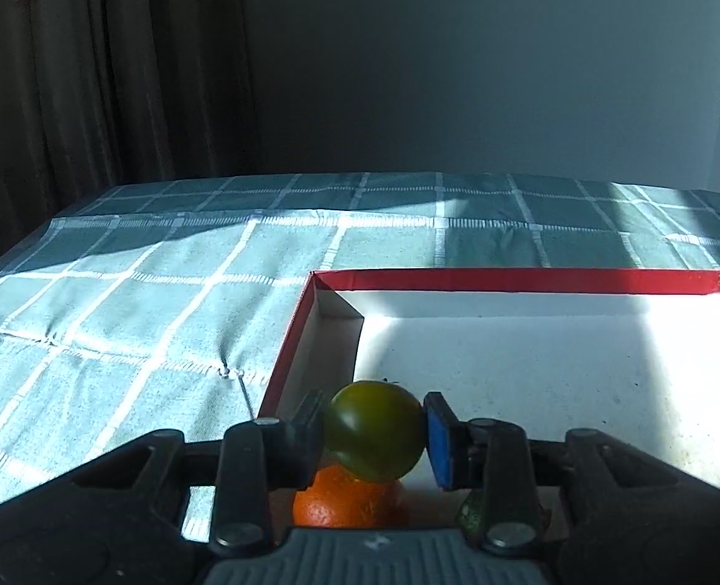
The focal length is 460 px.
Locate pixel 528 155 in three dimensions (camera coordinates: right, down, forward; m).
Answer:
(0.401, -0.327, 1.025)

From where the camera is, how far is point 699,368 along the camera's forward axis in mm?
235

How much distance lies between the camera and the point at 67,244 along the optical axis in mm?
447

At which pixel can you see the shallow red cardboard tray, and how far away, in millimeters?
(512,278), 290 millimeters

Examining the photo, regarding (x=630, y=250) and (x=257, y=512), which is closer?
(x=257, y=512)

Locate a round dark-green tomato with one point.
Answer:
(376, 437)

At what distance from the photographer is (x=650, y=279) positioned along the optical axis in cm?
27.8

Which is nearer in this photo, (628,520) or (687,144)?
(628,520)

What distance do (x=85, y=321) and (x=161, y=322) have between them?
7.1 cm

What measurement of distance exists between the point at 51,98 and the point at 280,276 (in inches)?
26.00

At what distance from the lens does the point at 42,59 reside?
1.982ft

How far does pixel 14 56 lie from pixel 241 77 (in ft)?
2.183

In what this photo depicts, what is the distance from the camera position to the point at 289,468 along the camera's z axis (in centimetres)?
9.8

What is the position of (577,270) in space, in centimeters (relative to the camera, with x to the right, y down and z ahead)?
(14.4, -1.5, 28.4)

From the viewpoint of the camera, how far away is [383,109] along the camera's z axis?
43.21 inches

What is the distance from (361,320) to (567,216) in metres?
0.268

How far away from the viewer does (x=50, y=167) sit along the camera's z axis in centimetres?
71.2

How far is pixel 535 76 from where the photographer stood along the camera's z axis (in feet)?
3.021

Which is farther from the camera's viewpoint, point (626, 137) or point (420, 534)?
point (626, 137)
